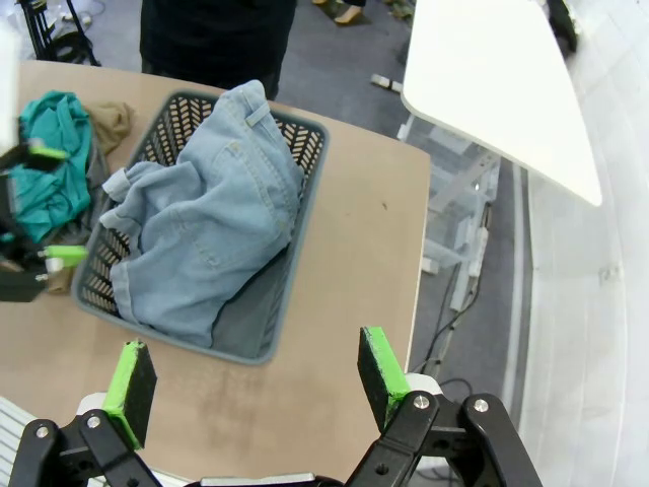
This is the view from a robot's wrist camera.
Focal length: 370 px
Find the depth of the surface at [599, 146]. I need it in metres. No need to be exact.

1.32 metres.

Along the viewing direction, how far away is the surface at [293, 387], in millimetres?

454 millimetres.

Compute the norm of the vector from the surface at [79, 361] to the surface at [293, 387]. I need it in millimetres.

292 millimetres.

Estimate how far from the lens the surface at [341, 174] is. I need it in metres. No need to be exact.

0.58 metres.

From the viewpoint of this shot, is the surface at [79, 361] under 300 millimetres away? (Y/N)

N.

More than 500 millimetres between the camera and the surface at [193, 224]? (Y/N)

N.

